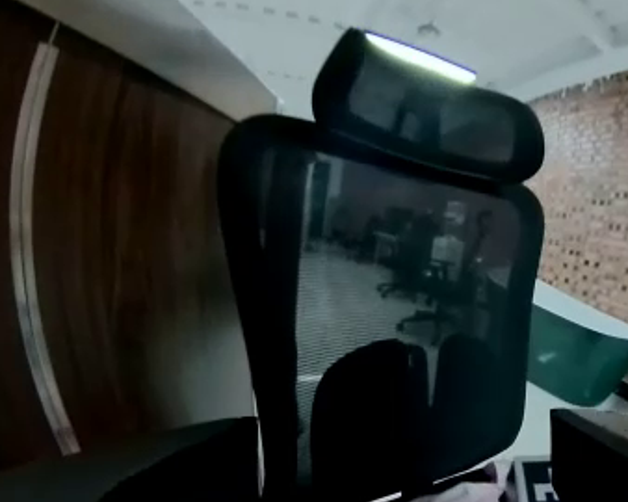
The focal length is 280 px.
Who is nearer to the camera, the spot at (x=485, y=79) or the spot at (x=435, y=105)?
the spot at (x=435, y=105)
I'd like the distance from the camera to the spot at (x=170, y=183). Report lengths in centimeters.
32.8 centimetres
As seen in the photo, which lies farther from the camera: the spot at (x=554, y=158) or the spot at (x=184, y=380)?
the spot at (x=554, y=158)
